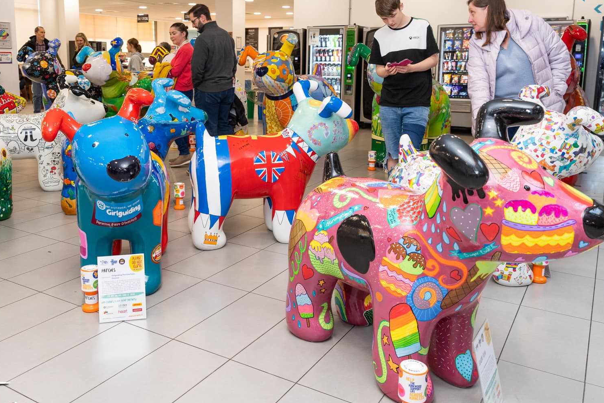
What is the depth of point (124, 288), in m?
2.57
